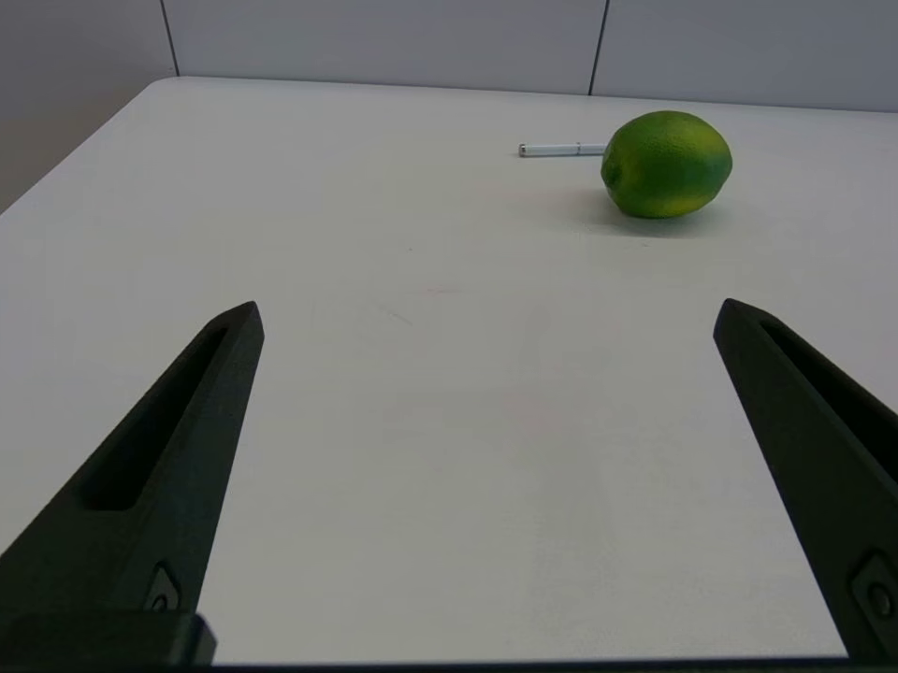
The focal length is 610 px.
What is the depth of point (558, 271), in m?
0.355
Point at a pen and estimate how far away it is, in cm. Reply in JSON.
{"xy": [558, 150], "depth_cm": 48.0}
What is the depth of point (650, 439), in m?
0.260
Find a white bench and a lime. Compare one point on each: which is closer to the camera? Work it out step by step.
White bench: pixel (367, 308), depth ≈ 32.0 cm
Lime: pixel (666, 163), depth ≈ 36.7 cm
Comparison: 32.0 < 36.7
Closer: white bench
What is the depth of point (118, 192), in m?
0.405
